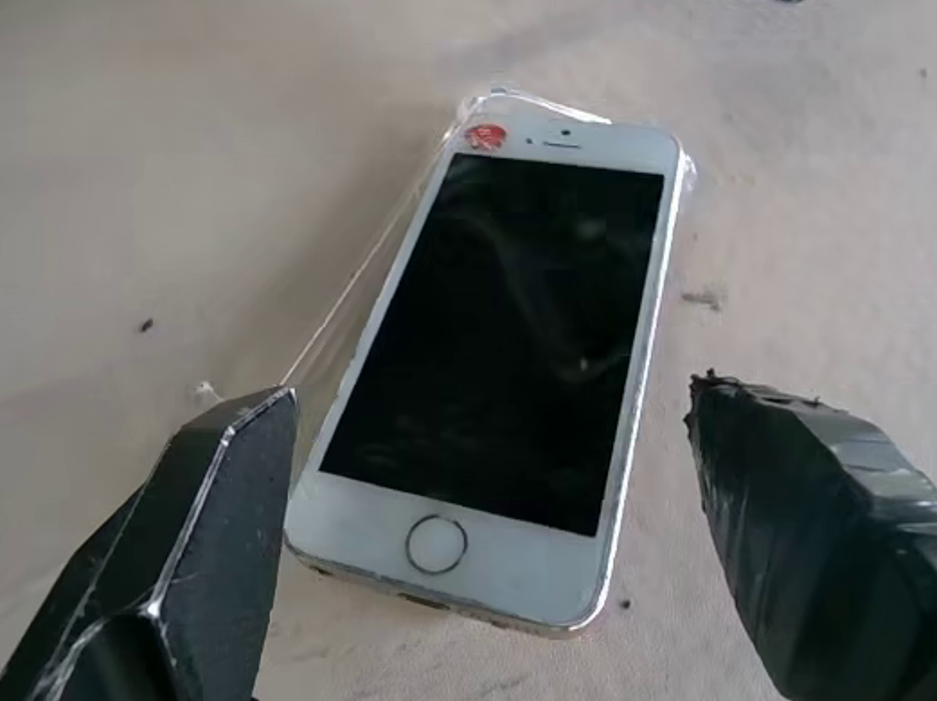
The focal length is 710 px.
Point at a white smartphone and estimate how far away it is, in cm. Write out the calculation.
Position in the image: (500, 374)
Edges: (367, 322), (643, 394)
Span in the image = sqrt((643 - 367)^2 + (394 - 322)^2) = 285 px
Actual span: about 5.7 cm
Distance = focal length * actual span / span in the image = 710 * 5.7 / 285 = 14.2 cm
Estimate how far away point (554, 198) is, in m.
0.163
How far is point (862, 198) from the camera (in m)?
0.179
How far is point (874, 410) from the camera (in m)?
0.150
